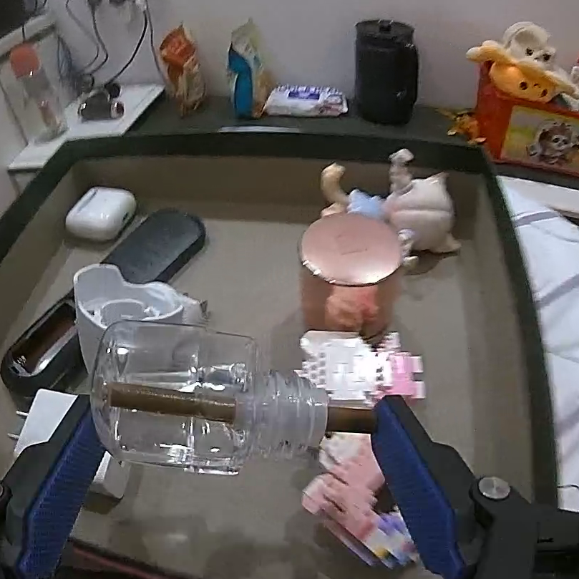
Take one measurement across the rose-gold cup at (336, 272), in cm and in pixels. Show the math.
Physical size ≈ 4.2 cm
Edge pixels: (301, 267), (399, 283)
Apparent size = √((399 - 301)² + (283 - 267)²) = 99 px
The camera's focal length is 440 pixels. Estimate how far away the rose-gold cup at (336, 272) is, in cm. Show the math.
Depth = focal length · physical size / apparent size = 440 · 4.2 / 99 = 18.7 cm
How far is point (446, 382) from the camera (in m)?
0.19
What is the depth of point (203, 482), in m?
0.17
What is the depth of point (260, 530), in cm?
15.8
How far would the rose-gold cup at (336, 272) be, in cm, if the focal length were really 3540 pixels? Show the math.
Depth = focal length · physical size / apparent size = 3540 · 4.2 / 99 = 150.2 cm
